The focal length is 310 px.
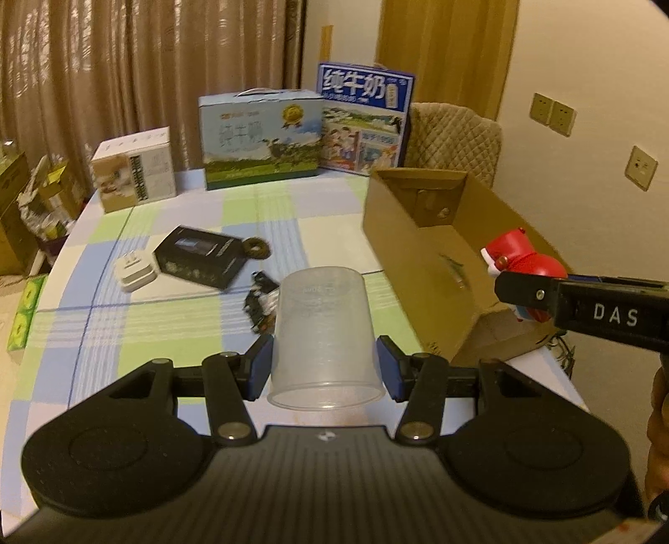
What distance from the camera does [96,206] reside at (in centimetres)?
58.6

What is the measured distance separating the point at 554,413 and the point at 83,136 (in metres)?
1.836

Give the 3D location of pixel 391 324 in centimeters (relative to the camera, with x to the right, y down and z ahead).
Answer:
(9.1, 8.1, 42.4)

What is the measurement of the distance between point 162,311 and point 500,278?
0.417 m

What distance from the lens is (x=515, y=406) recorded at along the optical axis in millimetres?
61

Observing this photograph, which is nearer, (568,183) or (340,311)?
(340,311)

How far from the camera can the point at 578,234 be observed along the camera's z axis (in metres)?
0.687

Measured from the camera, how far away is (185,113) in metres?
1.301

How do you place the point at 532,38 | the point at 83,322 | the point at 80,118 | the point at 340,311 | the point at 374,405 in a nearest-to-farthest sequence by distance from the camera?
the point at 340,311 → the point at 374,405 → the point at 83,322 → the point at 532,38 → the point at 80,118

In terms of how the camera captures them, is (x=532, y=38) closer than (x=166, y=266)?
No

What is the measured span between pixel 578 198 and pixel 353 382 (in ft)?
3.040

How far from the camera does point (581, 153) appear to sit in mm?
617

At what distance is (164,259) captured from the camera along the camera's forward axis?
0.432 metres

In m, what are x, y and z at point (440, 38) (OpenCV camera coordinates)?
(0.324, -0.644, 0.667)

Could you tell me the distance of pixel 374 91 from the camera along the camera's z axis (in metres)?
0.631

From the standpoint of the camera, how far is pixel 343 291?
15.7 centimetres

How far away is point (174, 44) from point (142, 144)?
38.32 inches

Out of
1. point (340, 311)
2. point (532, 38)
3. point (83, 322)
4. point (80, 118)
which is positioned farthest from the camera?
point (80, 118)

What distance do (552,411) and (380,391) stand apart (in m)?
0.082

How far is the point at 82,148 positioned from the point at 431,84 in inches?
64.17

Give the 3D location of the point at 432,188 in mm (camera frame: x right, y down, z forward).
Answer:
(200, -145, 554)

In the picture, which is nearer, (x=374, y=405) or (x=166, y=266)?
(x=374, y=405)

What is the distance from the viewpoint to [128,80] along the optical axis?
1.045 m
